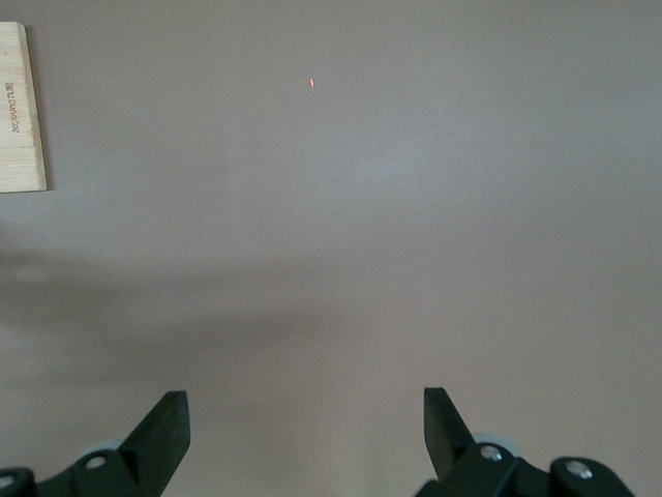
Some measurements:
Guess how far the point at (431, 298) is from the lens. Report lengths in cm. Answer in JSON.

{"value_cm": 63.2}

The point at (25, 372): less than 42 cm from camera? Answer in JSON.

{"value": false}

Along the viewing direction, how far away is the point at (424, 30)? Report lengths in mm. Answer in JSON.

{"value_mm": 585}

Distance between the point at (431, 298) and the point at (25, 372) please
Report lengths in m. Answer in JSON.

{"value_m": 0.666}

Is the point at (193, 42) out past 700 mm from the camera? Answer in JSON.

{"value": false}

